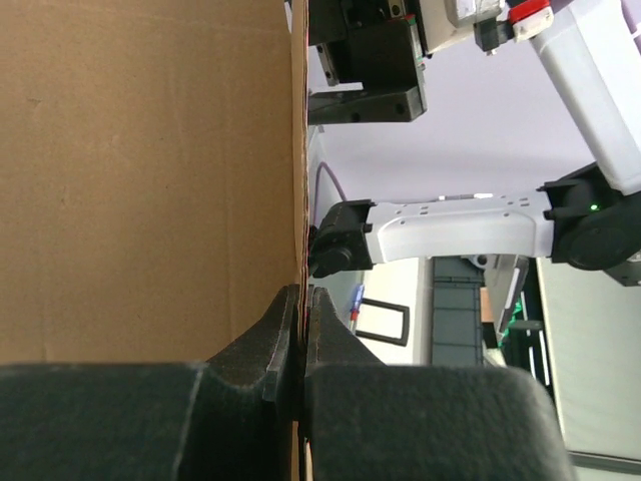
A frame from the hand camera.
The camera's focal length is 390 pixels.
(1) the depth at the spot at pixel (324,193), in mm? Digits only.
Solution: 775
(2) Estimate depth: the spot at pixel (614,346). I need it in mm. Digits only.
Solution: 2532
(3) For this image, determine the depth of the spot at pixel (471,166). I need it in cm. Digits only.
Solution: 75.4
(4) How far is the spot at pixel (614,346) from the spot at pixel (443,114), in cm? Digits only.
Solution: 266.4
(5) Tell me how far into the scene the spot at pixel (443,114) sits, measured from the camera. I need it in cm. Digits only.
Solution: 67.3
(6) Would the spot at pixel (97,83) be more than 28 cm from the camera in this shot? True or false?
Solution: False
